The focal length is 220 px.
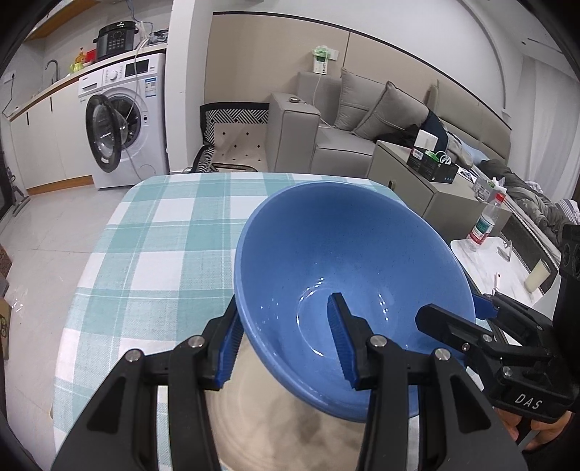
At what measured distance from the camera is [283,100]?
1071mm

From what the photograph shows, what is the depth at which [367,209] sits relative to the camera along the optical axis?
0.182m

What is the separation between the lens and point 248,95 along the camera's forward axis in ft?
4.690

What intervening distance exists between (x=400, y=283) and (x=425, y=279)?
23 millimetres

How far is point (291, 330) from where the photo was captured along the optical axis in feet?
0.486

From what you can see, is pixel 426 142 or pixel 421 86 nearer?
pixel 426 142

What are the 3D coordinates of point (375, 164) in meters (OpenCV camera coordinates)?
(0.384, -0.337, 0.887)

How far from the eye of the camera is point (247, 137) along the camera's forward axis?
5.449 feet

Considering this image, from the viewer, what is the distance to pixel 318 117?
91.7 centimetres

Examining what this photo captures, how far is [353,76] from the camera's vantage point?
3.858ft

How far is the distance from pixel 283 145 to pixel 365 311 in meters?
0.991

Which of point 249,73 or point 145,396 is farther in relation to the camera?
point 249,73

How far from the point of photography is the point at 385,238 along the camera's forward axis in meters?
0.185

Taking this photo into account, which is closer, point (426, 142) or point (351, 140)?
point (426, 142)

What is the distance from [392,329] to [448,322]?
6.8 centimetres

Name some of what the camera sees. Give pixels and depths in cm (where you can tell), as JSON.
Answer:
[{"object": "side cabinet", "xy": [421, 174], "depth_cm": 61.8}, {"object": "grey sofa", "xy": [344, 127], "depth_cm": 139.1}, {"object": "water bottle", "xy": [484, 225]}, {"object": "washing machine", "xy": [123, 120], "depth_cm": 81.8}, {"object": "beige plate", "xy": [290, 428], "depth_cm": 15.3}]

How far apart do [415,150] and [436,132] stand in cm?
86.7

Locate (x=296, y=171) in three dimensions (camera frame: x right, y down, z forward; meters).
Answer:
(0.040, -0.363, 1.134)
